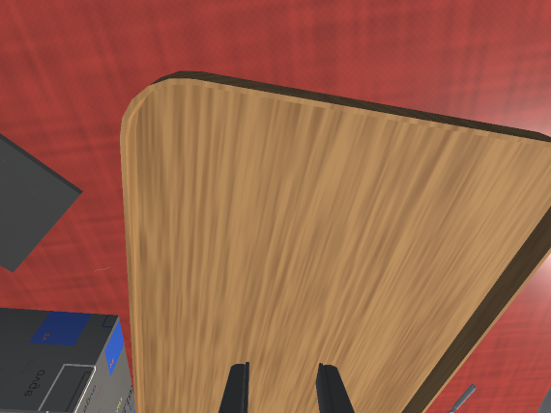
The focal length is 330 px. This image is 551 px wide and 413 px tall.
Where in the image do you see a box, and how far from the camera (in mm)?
(42,373), 168 mm

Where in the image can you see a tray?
[320, 248]

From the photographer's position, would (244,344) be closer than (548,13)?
No

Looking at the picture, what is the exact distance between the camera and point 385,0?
12.1cm

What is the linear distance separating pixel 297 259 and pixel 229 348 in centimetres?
8.7

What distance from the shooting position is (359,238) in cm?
17.4

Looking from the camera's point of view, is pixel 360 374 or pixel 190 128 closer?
pixel 190 128

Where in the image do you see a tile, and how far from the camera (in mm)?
(4, 194), 155 mm

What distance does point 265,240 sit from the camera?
0.173 meters

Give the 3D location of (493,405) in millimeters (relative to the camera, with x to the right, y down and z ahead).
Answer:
(171, 157, 267)

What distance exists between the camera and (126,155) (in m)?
0.133

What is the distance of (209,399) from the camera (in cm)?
25.1

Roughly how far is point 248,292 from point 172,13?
0.143m

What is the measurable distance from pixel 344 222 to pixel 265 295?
66 millimetres

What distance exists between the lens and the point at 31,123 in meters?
0.141

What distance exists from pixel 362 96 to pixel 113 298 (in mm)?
178

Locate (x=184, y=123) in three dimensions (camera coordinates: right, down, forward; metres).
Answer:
(-0.039, -0.036, 0.140)

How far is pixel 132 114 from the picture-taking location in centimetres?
12.8

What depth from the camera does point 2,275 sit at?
0.186 metres

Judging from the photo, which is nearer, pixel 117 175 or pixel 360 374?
pixel 117 175
